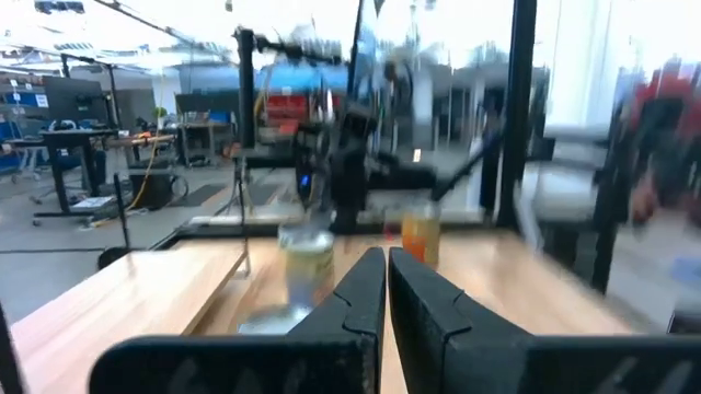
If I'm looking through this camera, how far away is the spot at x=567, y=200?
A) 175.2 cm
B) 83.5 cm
B

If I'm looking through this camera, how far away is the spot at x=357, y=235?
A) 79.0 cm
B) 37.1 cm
A

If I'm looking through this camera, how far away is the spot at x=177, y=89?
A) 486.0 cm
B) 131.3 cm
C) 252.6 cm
A

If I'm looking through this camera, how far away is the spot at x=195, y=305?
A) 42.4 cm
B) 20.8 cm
A

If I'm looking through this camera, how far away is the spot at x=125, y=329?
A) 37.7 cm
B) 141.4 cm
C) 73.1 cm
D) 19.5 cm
A

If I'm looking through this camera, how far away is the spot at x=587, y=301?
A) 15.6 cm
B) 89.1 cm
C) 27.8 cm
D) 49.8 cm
D

